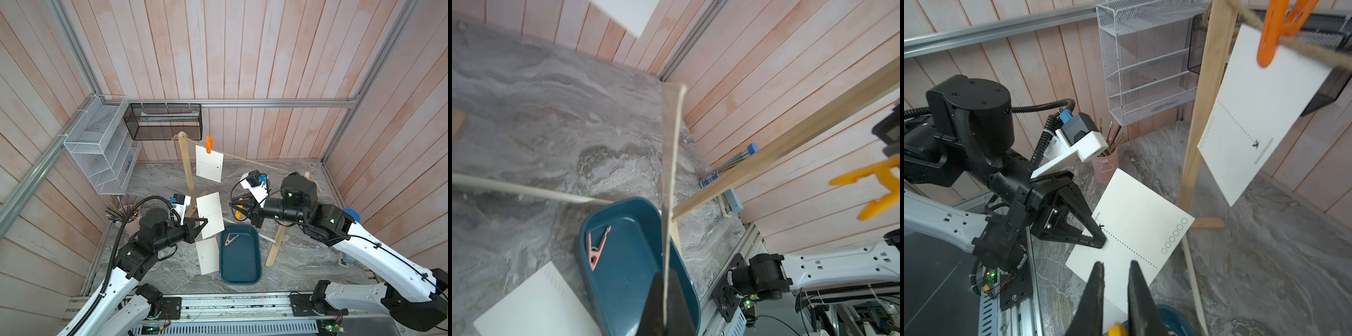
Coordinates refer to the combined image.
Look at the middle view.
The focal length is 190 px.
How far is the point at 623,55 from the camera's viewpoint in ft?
2.220

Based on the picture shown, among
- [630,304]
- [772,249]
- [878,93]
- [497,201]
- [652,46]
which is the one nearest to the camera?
[878,93]

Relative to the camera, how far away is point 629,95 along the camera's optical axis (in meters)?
0.628

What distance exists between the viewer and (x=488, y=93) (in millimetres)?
323

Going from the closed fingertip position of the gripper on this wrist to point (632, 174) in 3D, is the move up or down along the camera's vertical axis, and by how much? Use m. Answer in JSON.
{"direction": "up", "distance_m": 0.036}

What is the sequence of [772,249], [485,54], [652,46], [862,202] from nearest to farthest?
[485,54] < [862,202] < [652,46] < [772,249]

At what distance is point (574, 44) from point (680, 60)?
0.431 metres

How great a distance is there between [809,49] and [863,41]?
0.118m

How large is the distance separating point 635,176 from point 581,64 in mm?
355

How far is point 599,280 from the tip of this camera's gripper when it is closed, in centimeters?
26.7

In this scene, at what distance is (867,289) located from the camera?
0.596 meters

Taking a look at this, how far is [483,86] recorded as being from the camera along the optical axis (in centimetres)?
32.3

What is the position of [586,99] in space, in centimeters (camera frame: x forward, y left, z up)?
(48.4, 23.6, 16.9)

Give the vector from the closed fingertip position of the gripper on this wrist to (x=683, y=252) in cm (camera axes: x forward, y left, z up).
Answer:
(36.6, -2.2, -14.1)

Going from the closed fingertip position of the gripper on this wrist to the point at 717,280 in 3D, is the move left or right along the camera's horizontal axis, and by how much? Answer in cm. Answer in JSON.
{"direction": "right", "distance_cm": 11.2}

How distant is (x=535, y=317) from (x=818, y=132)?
1.463 ft

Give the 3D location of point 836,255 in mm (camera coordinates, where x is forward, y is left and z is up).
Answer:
(409, -331, -171)

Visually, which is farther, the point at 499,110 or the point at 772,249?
the point at 772,249

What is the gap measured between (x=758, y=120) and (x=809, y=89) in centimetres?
16.5

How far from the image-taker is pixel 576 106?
0.450m

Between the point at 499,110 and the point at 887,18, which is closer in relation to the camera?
the point at 499,110

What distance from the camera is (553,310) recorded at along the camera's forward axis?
0.248 m

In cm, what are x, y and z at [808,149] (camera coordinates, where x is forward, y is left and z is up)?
(65.9, -44.2, 5.5)

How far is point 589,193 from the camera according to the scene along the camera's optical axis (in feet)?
1.202

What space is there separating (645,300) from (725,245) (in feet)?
1.074

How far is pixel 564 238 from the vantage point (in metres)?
0.299

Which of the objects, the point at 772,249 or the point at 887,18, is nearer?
the point at 887,18
